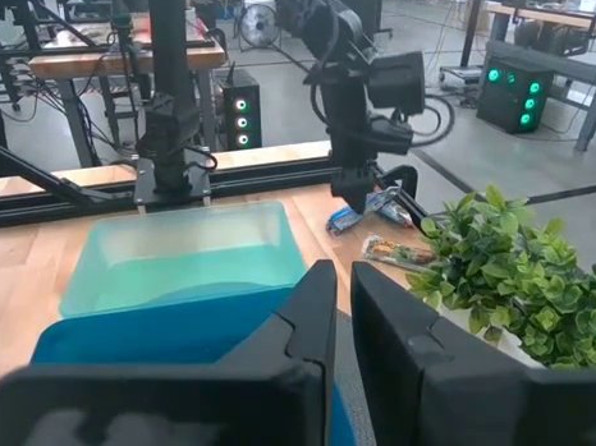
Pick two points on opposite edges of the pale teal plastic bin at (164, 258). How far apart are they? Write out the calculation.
Actual size ≈ 25.2 cm
Edge pixels: (75, 269), (294, 241)
Apparent size = sqrt((294 - 75)^2 + (269 - 241)^2) = 221 px
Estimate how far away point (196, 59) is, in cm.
180.8
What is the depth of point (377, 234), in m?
0.637
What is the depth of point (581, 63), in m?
2.929
